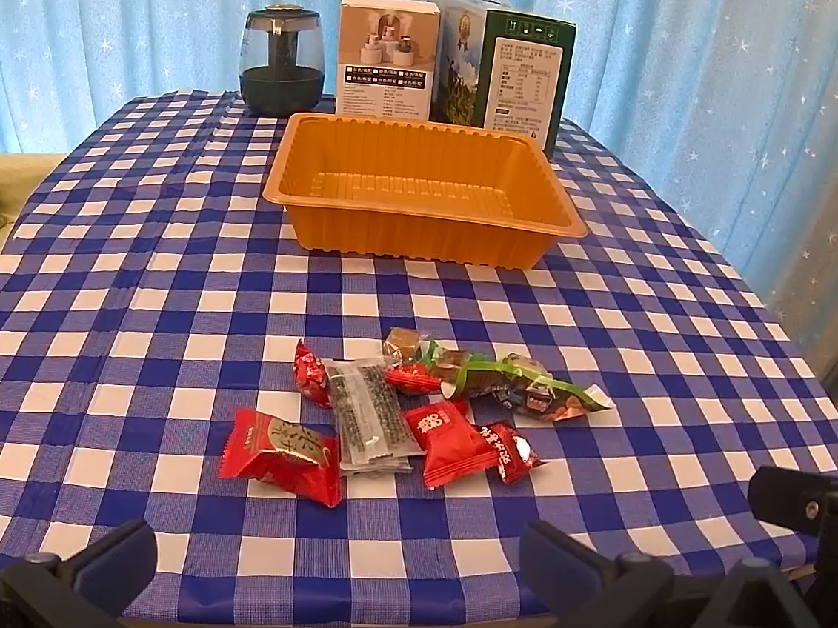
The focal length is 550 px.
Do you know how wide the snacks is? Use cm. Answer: 4.0 cm.
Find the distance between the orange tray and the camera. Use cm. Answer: 57.8 cm.
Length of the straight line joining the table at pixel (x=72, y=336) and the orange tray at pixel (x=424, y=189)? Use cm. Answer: 39.6 cm.
